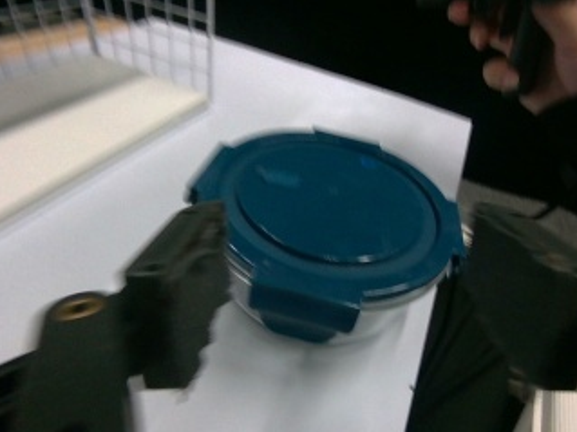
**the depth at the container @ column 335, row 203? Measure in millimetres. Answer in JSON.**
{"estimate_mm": 216}

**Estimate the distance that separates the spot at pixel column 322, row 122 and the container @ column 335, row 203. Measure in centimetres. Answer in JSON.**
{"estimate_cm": 24.7}

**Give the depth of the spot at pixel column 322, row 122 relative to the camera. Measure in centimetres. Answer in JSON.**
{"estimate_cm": 44.3}

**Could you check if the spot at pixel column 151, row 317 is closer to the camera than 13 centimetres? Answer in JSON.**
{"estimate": true}

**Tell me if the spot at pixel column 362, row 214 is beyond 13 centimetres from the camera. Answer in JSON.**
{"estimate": true}

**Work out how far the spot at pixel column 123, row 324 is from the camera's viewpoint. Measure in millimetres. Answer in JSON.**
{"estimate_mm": 72}

